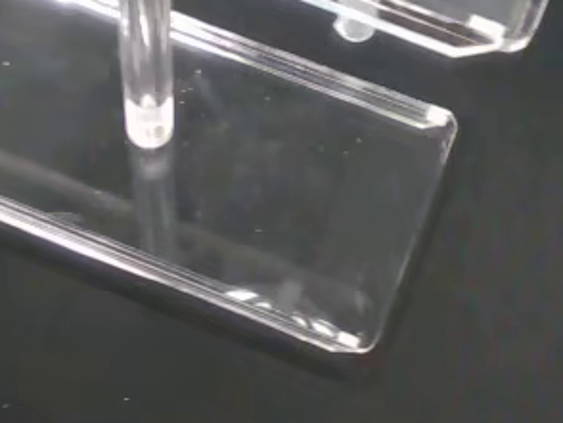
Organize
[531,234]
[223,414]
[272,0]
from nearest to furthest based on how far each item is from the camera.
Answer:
1. [223,414]
2. [531,234]
3. [272,0]

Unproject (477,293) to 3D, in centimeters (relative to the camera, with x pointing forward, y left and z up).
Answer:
(39.1, -6.4, -2.7)

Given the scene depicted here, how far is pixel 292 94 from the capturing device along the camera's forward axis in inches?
16.33

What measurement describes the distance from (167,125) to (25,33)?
67 mm

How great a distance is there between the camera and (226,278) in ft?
1.265

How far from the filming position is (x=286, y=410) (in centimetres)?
37.0

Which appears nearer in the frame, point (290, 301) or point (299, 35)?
point (290, 301)

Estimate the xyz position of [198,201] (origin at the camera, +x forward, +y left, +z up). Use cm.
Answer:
(39.6, 2.8, 0.3)

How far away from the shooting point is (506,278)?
15.49 inches

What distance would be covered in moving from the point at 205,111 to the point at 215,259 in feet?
0.184

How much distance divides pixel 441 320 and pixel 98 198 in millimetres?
121

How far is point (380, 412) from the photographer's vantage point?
14.64 inches

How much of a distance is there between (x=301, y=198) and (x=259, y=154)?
22 mm

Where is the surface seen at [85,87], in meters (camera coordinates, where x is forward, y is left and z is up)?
(0.412, 0.070, 0.044)

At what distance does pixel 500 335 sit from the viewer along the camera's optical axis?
385mm

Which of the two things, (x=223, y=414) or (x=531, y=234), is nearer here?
(x=223, y=414)

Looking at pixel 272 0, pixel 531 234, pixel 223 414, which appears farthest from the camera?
pixel 272 0

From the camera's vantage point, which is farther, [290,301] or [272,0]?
[272,0]

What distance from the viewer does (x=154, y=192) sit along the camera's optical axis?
396 millimetres

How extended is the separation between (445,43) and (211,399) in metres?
0.177

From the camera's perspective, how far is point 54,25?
1.383 feet

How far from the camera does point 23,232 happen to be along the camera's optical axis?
38.9cm

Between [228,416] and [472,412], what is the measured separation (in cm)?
7.6
